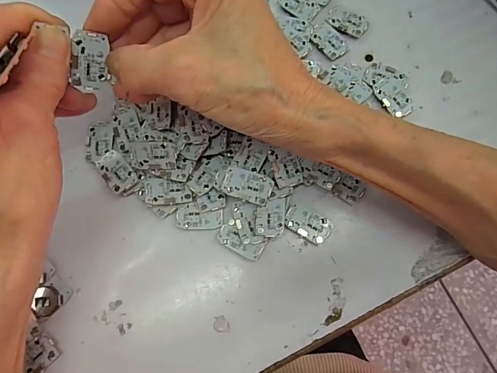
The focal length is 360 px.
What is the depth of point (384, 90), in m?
0.25
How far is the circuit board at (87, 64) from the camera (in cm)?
19.0
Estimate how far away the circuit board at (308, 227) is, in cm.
23.3
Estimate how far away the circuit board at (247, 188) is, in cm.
22.2
